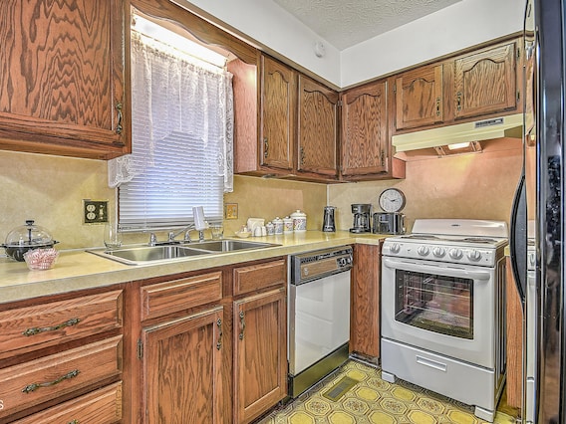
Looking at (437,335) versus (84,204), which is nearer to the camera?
(84,204)

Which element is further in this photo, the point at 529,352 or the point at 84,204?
the point at 84,204

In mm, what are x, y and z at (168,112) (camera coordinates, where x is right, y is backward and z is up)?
(-711, -1946, 617)

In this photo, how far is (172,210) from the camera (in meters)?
2.01

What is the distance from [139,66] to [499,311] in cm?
250

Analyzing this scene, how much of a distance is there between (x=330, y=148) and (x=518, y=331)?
1800mm

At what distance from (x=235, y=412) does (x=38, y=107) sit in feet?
5.25

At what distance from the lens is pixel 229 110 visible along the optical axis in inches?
87.8

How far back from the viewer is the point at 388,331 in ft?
7.28

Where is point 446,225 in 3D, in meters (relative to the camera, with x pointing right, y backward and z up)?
(1.26, -2.49, -0.10)

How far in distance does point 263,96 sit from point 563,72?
1.81 m

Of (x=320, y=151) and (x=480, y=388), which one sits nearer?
(x=480, y=388)

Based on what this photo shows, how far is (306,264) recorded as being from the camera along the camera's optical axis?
1.91m

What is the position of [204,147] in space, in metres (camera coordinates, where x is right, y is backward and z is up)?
(-0.54, -2.16, 0.44)

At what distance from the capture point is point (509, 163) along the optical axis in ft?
7.63

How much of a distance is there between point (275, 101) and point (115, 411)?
197cm

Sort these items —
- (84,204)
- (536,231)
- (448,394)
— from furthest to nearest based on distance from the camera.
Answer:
1. (448,394)
2. (84,204)
3. (536,231)

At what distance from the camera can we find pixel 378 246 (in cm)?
230

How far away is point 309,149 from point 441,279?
52.3 inches

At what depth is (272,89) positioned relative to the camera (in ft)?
7.33

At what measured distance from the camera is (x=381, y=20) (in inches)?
94.6

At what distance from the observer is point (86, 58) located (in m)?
1.30

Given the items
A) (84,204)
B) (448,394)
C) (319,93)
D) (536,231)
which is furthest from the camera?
(319,93)
